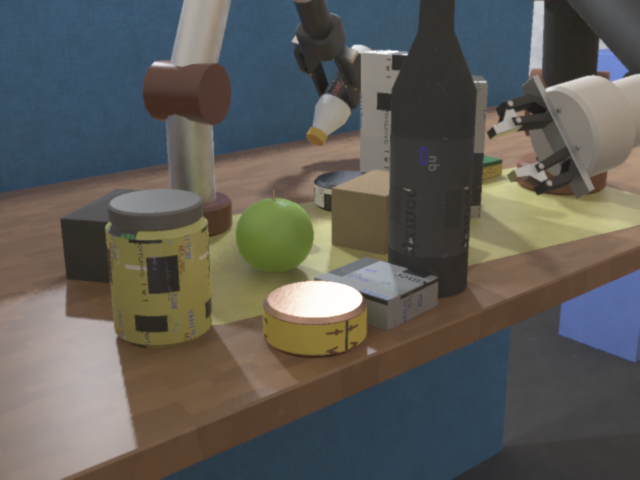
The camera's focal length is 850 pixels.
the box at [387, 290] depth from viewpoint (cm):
72.5
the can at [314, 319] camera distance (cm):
65.4
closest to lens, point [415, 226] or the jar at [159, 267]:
jar at [159, 267]
